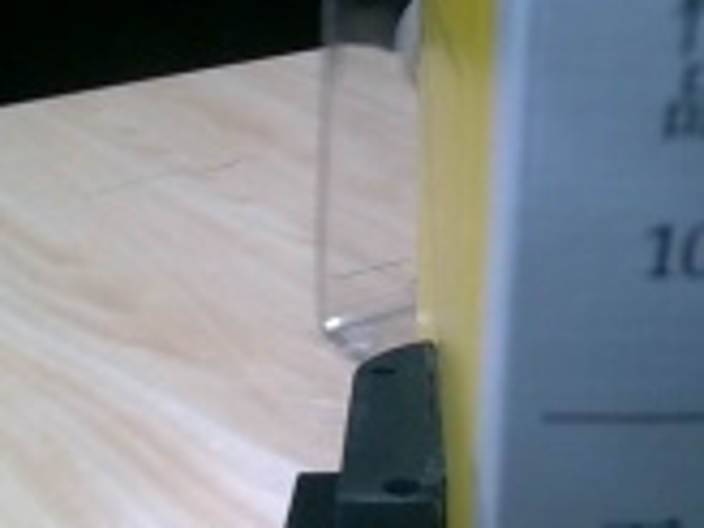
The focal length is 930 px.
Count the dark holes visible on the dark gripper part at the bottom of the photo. There are two dark holes visible on it.
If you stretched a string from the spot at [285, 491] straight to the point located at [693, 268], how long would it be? About 267 mm
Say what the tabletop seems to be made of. It seems to be made of light wood, or something with a wood-grain finish.
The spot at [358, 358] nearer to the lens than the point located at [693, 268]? No
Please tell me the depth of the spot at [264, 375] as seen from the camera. About 355 mm
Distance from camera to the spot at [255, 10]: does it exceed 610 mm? Yes
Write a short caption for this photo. A close-up of a yellow-edged object with printed text beside a clear object on a pale tabletop.
